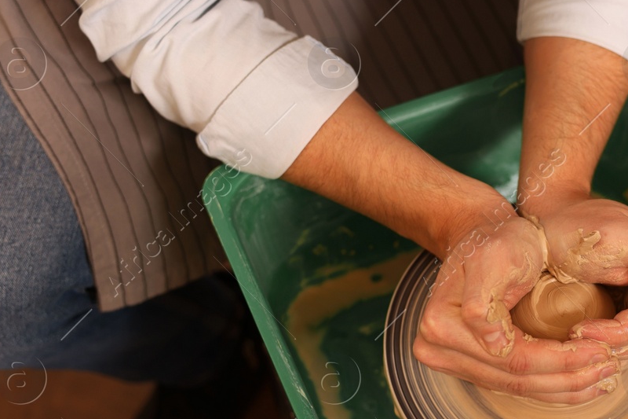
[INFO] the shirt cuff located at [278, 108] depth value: 33 inches.
